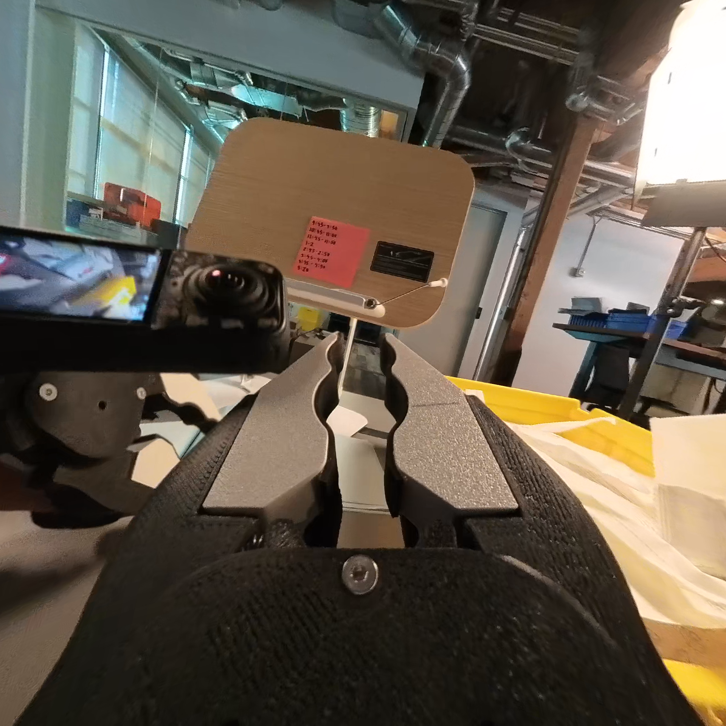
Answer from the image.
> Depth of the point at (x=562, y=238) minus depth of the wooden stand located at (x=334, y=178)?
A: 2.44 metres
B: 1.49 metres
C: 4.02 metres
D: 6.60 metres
C
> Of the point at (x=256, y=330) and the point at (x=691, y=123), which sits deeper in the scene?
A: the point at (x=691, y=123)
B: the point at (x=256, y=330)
A
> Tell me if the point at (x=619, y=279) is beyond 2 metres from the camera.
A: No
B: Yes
B
